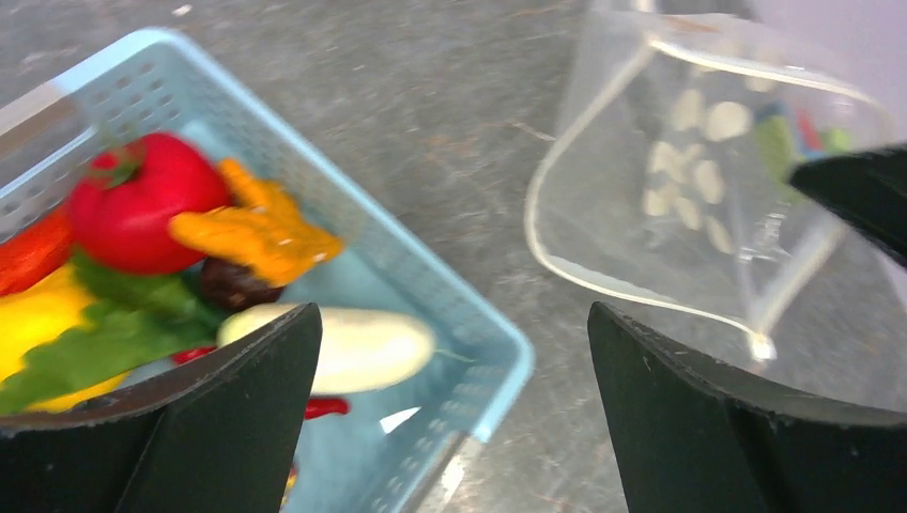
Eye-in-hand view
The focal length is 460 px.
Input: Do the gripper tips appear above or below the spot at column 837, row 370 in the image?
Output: Above
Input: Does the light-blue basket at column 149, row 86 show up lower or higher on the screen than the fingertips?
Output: Higher
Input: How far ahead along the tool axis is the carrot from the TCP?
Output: 8.9cm
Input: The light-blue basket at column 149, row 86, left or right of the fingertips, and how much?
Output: 18.3cm left
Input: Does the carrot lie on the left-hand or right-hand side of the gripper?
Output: Left
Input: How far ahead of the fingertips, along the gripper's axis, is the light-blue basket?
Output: 17.4cm
